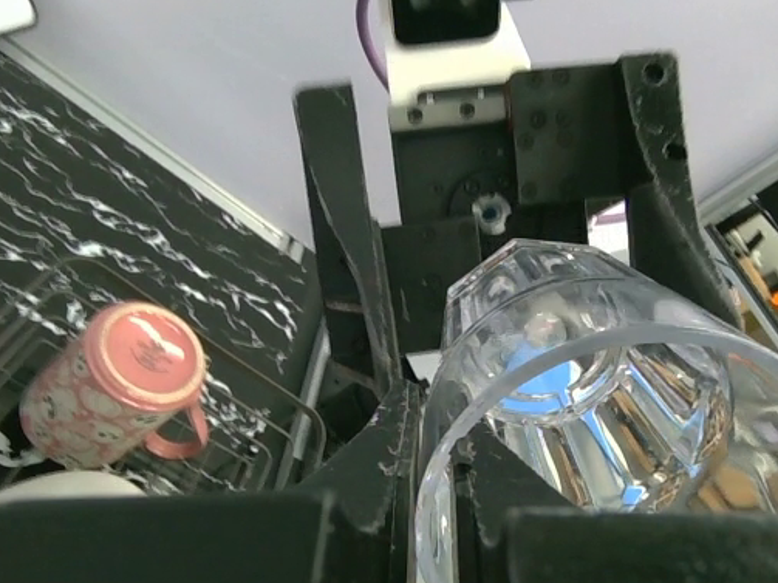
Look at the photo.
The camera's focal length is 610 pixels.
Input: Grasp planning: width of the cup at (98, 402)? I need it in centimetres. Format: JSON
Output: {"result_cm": 13.2}
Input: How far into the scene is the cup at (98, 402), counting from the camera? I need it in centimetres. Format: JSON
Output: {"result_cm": 40.3}
